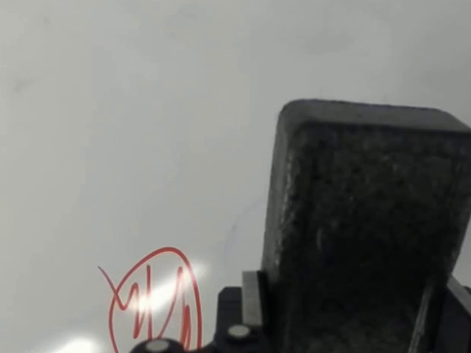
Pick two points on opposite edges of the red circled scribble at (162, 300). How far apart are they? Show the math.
Physical size ≈ 6.1 cm
Edge pixels: (108, 311), (199, 294)
Size in pixels = √((199 - 108)² + (311 - 294)²) = 93 px
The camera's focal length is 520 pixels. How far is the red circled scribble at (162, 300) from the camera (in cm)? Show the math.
Distance = focal length · physical size / size in pixels = 520 · 6.1 / 93 = 34.1 cm
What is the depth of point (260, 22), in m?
0.290
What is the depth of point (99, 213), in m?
0.325
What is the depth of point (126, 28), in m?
0.306
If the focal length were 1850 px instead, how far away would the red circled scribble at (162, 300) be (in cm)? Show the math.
Distance = focal length · physical size / size in pixels = 1850 · 6.1 / 93 = 121.3 cm
